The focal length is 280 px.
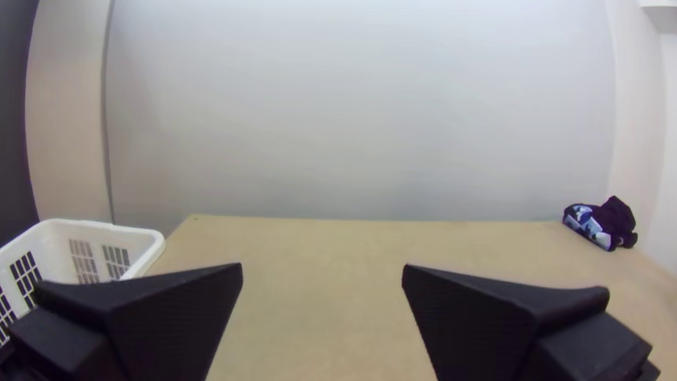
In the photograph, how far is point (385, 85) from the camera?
624mm

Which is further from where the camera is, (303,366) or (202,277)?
(303,366)

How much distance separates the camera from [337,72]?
608 mm

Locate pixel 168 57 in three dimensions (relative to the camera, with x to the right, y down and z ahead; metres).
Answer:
(-0.429, -0.349, 0.558)

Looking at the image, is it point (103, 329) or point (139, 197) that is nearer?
point (103, 329)

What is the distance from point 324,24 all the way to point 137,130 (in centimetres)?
56.1

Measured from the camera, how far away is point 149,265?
12.53 inches

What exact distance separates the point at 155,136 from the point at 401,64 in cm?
65.2

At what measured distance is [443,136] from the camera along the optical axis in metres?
0.668

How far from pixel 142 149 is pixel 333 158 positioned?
52.6 centimetres

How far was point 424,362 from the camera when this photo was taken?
21.6cm

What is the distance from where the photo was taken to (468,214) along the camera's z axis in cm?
73.5

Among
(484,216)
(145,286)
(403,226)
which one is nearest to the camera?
(145,286)

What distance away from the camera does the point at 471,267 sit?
0.381 meters

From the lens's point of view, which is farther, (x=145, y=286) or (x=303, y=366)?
(x=303, y=366)

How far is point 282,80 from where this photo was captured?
0.605m

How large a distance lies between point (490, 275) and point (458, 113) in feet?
1.467

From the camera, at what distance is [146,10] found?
1.657 ft

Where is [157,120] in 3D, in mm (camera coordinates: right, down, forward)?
(-470, -190, 600)

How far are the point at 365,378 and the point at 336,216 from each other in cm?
51.7

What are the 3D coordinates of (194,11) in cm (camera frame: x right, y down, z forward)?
(-35.6, -46.2, 52.9)

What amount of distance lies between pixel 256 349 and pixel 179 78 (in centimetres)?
64.9

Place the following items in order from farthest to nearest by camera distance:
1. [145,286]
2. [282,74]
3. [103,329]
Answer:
[282,74] > [145,286] > [103,329]
